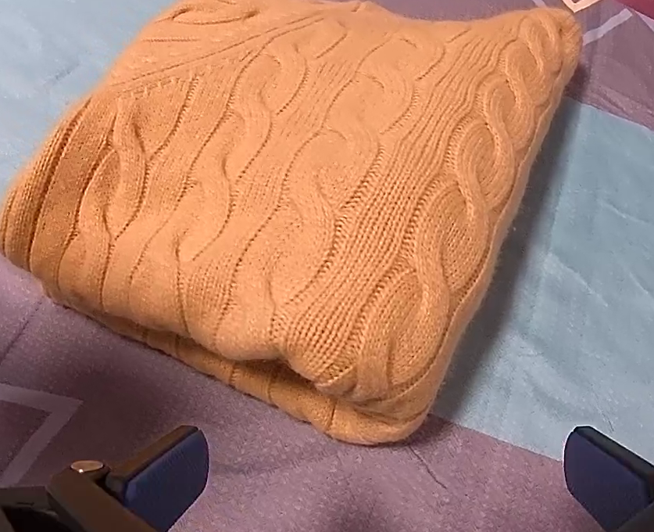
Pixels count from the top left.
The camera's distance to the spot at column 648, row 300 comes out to 12.0 inches.
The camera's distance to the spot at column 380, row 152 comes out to 9.4 inches.
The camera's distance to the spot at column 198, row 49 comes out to 12.0 inches.
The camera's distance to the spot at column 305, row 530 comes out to 9.8 inches.
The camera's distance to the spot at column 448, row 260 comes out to 9.1 inches.
